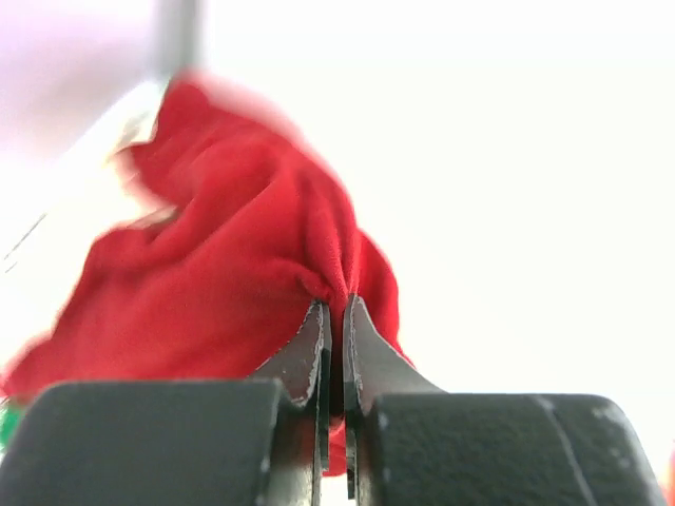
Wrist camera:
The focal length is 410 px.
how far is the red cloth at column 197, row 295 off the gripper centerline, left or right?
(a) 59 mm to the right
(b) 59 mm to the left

(b)

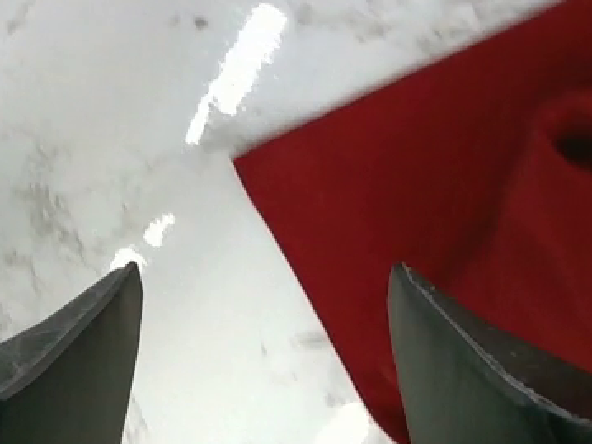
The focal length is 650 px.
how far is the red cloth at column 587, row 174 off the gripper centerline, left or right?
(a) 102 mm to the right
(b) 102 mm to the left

(a)

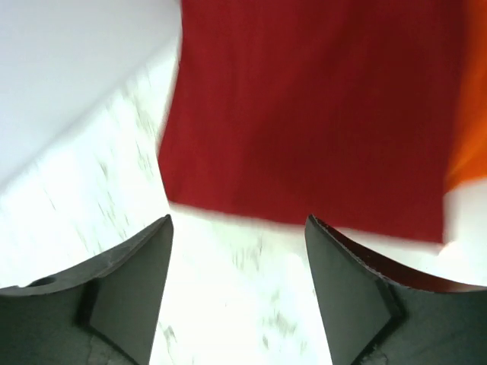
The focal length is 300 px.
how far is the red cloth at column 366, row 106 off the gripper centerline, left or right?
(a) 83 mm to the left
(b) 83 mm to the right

(b)

